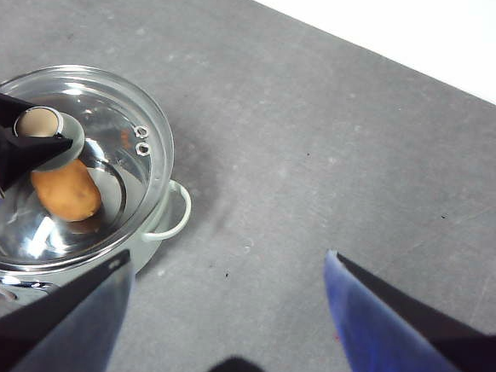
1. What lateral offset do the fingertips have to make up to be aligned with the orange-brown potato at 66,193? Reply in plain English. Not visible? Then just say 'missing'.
In the left-right direction, the orange-brown potato at 66,193 is displaced from the claw by 7.0 inches left.
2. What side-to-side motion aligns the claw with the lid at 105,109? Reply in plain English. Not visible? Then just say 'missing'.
Measured left/right from the fingertips, the lid at 105,109 sits 5.7 inches left.
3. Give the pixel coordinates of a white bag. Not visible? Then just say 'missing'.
missing
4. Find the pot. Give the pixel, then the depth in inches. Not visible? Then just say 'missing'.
143,244, 16.4 inches
